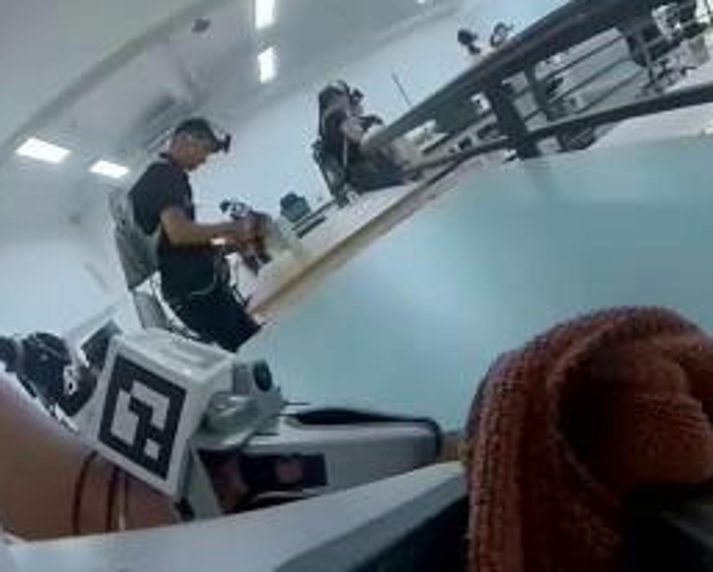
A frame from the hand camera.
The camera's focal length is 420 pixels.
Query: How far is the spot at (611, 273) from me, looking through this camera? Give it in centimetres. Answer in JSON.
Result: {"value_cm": 34.6}
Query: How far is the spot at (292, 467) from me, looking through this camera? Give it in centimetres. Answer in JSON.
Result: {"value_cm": 24.6}
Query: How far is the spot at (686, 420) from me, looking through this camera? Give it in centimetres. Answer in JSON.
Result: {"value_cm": 6.2}
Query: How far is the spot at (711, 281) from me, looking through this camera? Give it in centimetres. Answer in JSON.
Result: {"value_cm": 24.0}
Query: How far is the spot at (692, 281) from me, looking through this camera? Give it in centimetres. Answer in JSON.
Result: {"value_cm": 25.6}
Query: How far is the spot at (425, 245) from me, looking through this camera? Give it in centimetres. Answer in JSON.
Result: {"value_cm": 83.4}
